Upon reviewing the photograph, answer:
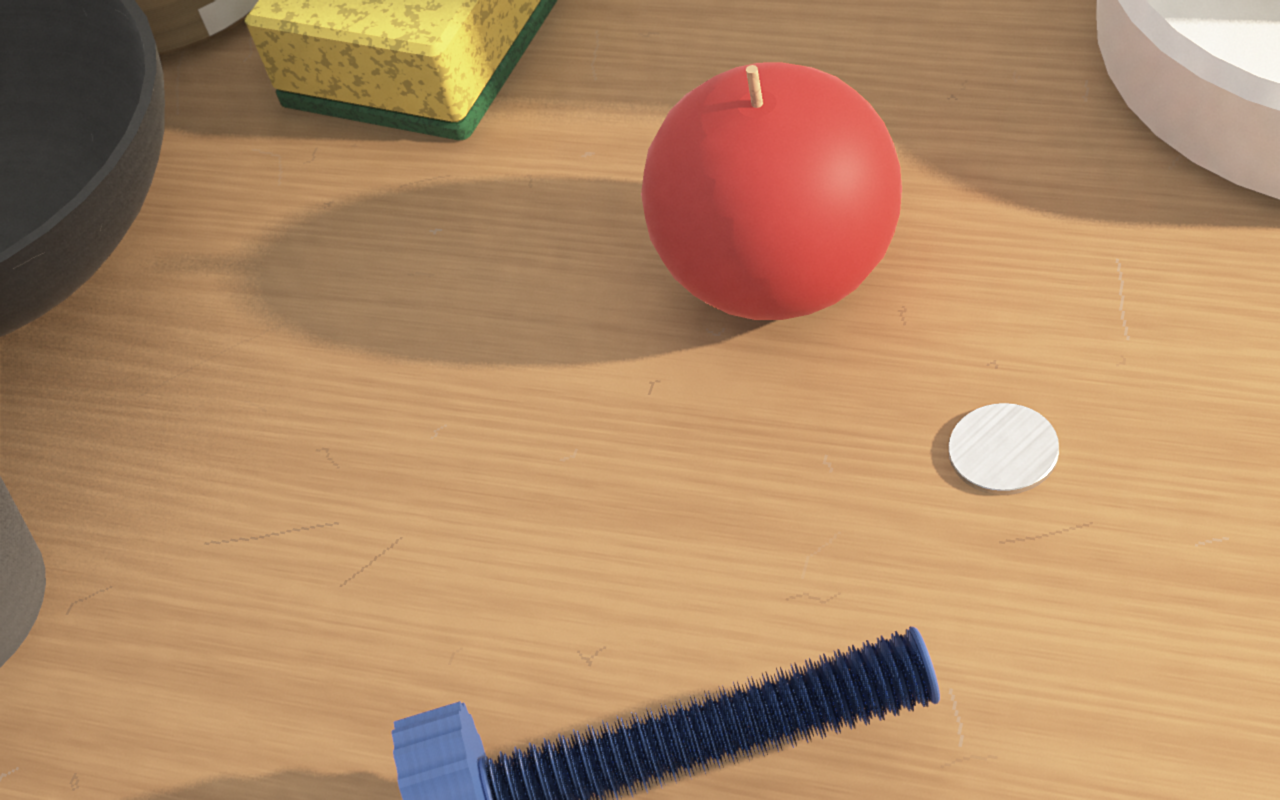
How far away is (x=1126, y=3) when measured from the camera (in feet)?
1.46

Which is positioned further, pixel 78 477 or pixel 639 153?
pixel 639 153

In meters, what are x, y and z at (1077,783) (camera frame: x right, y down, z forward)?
(0.084, 0.074, 0.360)

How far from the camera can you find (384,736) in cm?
39.2

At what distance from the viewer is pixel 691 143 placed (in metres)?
0.41

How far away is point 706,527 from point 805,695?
0.07m

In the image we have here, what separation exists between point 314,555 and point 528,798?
98 millimetres

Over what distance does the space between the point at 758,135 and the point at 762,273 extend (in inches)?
1.18

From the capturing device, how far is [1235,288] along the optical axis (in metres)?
0.43

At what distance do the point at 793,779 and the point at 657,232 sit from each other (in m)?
0.13

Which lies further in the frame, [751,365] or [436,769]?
[751,365]

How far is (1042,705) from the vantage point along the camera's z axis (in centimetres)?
37.2

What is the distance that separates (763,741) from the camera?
35.5cm

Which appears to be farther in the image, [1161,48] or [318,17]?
[318,17]

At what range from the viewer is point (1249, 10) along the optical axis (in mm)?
433

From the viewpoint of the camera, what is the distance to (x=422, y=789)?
0.34m

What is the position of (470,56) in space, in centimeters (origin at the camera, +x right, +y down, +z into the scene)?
(-4.4, -9.0, 49.2)
